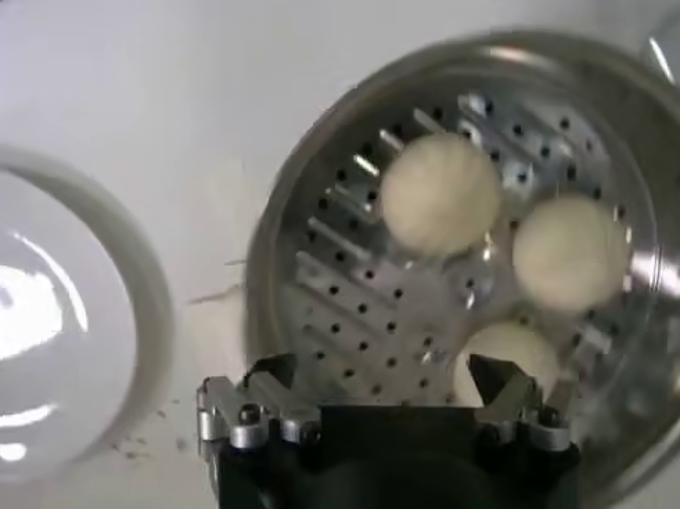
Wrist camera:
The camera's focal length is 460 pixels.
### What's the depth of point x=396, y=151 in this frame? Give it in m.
~0.307m

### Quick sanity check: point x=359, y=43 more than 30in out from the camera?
No

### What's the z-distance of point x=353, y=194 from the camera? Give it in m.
~0.312m

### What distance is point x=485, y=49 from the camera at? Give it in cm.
~23.2cm

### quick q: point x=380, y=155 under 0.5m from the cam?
Yes

